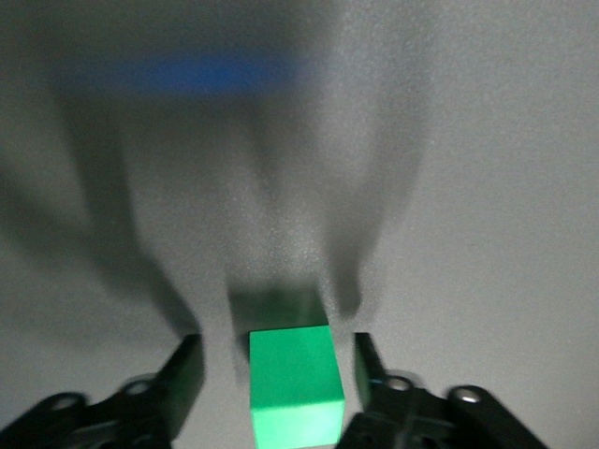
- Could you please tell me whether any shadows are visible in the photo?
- Yes, there are shadows.
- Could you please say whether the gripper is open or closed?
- It is open.
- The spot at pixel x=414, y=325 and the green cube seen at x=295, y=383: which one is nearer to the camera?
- Going with the green cube seen at x=295, y=383.
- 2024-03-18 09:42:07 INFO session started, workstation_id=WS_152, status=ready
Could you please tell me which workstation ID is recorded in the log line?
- WS_152
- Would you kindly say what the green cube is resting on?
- A plain grey surface.
